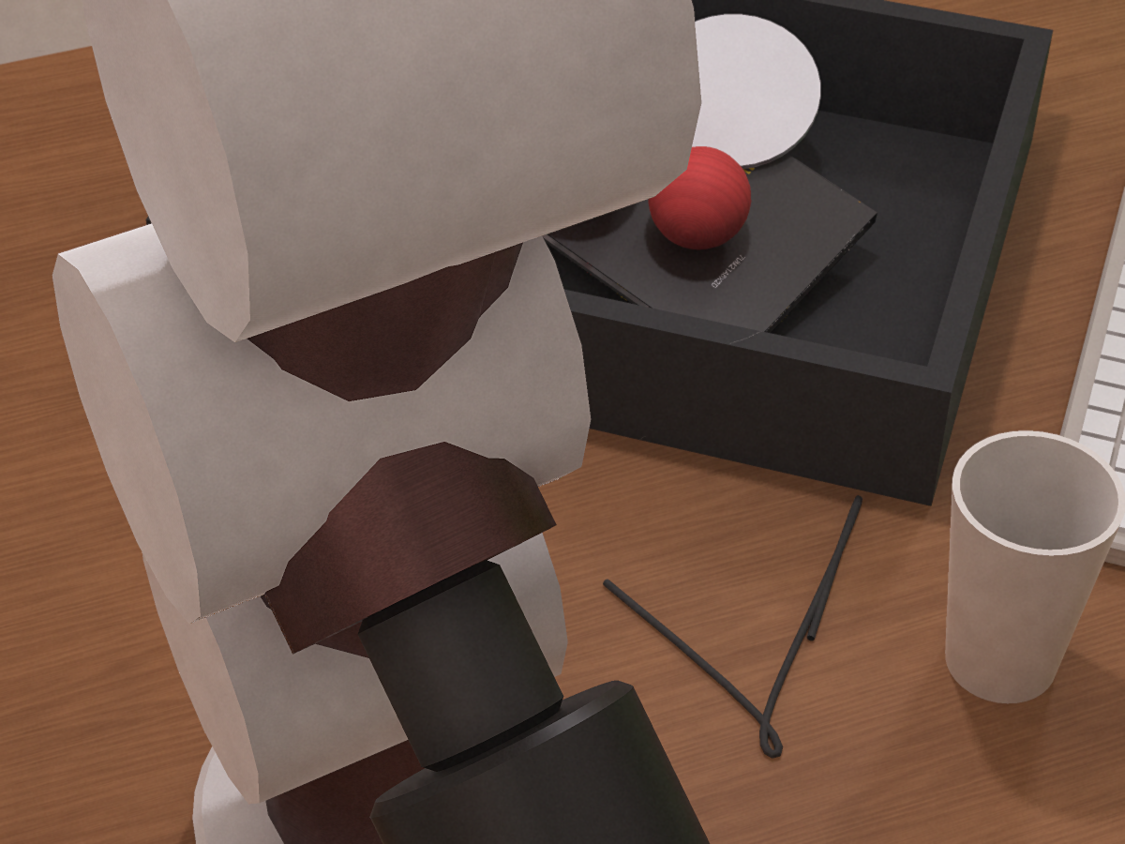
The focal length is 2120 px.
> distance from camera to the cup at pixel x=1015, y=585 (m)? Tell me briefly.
Somewhere near 0.862 m.
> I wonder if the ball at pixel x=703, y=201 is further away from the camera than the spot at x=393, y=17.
Yes.
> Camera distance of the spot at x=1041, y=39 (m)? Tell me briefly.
Somewhere near 1.153 m.
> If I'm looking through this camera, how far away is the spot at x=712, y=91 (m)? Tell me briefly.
Around 1.135 m.
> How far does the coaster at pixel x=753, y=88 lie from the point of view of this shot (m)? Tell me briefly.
Close to 1.134 m.
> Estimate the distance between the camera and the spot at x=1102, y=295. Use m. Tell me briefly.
Somewhere near 1.096 m.
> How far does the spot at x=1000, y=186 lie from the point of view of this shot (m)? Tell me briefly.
Around 1.063 m.
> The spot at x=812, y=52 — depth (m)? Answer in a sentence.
The spot at x=812, y=52 sits about 1.203 m away.
